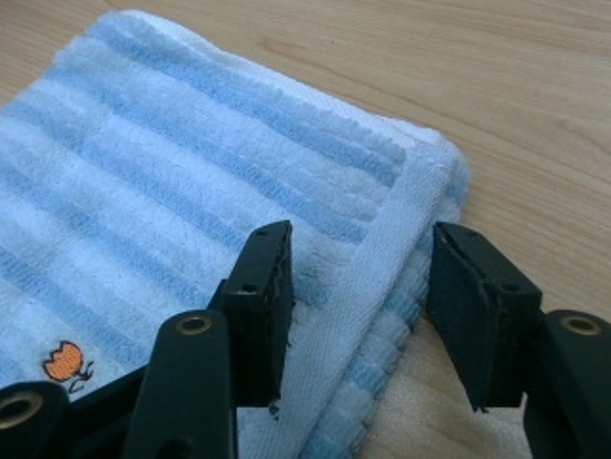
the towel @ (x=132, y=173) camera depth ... 12.1 centimetres.
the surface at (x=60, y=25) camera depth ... 18.8 centimetres.
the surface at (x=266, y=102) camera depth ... 12.3 centimetres.
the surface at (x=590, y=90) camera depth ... 14.0 centimetres.
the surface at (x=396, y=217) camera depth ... 9.9 centimetres.
